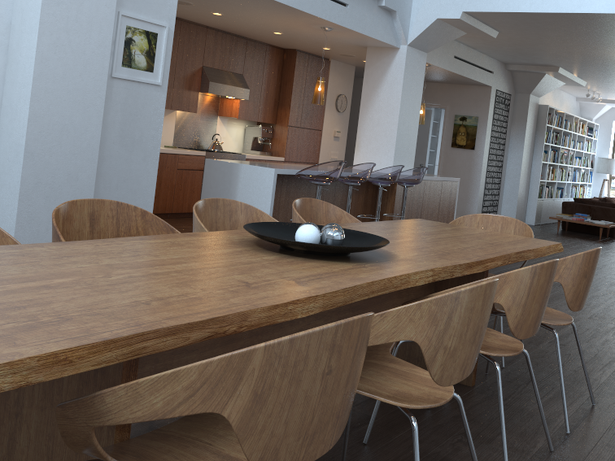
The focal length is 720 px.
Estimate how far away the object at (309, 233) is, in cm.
282.7
